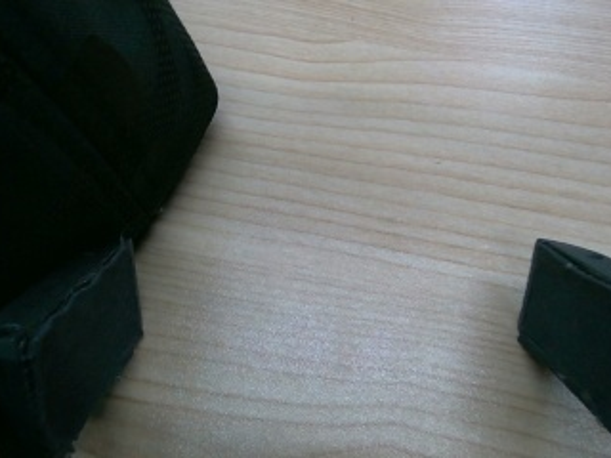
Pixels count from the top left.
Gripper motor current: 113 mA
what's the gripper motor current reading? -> The gripper motor current is 113 mA.
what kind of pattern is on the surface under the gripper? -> light wood grain
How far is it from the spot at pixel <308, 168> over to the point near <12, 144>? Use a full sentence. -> Going straight from the spot at pixel <308, 168> to the point near <12, 144> covers 7 centimeters.
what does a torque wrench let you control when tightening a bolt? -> how much torque is applied
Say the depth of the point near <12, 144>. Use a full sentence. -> The camera sees the point near <12, 144> at a depth of 6 centimeters.
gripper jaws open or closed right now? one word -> Open
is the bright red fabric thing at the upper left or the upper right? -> upper left, but it's black, not red
